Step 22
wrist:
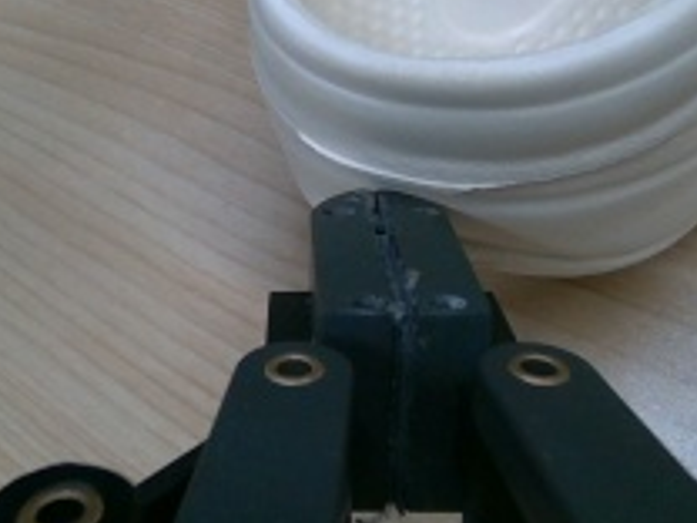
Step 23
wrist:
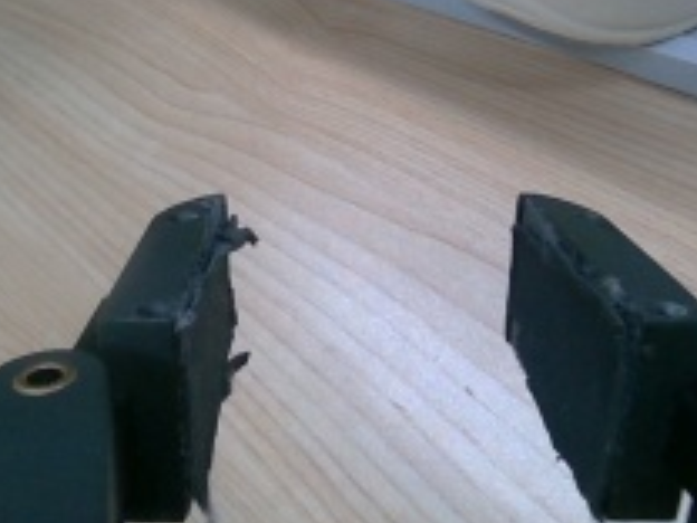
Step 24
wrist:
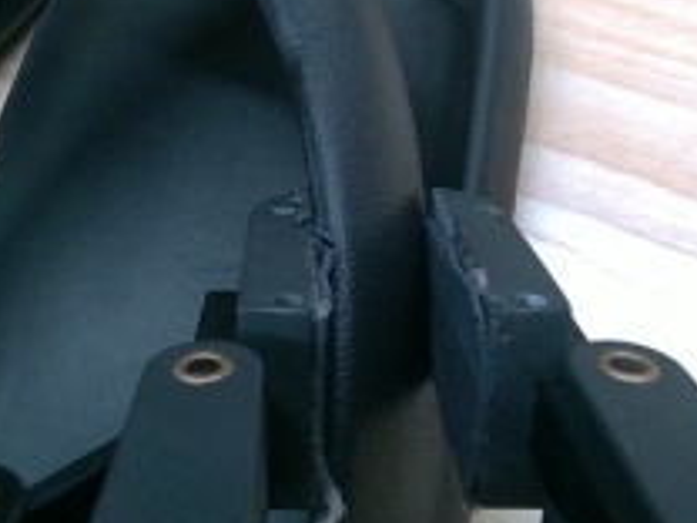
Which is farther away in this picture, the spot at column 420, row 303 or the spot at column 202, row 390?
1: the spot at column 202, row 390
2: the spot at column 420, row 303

2

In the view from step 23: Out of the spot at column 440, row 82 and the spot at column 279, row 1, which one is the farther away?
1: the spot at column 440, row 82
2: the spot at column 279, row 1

2

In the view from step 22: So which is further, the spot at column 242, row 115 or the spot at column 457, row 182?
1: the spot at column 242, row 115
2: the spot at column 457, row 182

1

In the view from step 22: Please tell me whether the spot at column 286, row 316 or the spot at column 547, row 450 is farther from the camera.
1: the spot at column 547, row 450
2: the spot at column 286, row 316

2

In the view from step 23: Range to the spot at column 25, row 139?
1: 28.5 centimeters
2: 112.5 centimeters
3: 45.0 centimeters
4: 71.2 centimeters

1

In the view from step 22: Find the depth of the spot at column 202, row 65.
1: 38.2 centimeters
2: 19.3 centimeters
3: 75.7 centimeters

2

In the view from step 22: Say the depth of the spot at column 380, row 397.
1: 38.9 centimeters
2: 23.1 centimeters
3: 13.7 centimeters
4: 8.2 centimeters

4

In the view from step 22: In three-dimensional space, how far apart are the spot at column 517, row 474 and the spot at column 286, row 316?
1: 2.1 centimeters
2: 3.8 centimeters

2

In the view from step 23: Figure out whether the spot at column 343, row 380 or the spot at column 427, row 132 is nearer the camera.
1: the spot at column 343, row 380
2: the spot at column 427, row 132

1

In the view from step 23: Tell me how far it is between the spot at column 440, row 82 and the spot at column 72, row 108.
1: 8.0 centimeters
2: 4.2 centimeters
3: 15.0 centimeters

3

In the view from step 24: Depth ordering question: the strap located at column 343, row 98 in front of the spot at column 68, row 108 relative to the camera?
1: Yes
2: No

1

